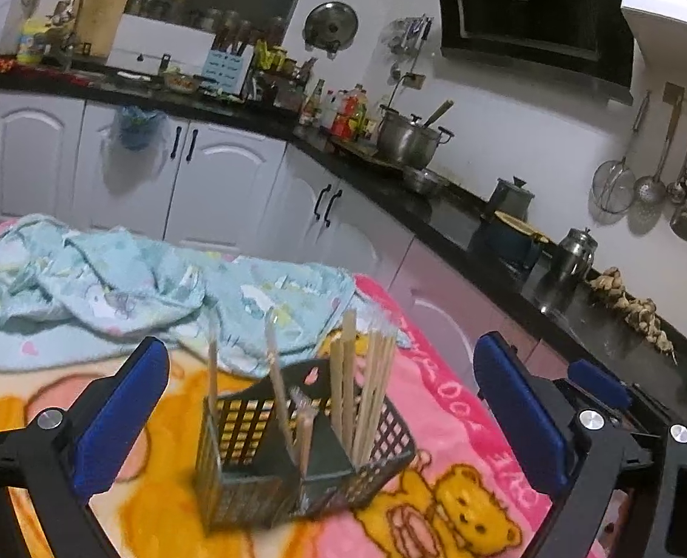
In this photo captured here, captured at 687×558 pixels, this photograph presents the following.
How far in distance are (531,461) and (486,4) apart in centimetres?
152.9

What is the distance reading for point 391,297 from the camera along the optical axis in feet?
2.71

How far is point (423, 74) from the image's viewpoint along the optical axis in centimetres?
159.2

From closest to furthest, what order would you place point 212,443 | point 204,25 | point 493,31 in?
point 212,443 < point 493,31 < point 204,25

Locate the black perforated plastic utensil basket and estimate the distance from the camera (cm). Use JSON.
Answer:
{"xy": [298, 451], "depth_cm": 23.2}

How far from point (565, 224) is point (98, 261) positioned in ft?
4.05

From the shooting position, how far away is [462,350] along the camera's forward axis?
2.396ft

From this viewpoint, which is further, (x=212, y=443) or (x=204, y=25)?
(x=204, y=25)

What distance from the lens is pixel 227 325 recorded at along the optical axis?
482 mm

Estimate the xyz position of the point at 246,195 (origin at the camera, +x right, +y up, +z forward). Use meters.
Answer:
(-0.400, 0.339, 1.476)

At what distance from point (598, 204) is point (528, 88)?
526mm

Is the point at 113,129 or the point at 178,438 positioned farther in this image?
the point at 113,129

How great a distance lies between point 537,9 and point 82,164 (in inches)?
67.09

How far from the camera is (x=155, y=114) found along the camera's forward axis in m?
1.09

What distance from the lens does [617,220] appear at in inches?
35.46

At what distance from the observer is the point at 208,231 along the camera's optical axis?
58.82 inches

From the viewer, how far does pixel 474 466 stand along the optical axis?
44.7 centimetres

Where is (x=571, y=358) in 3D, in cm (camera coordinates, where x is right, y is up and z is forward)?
(37.3, -13.8, 52.2)
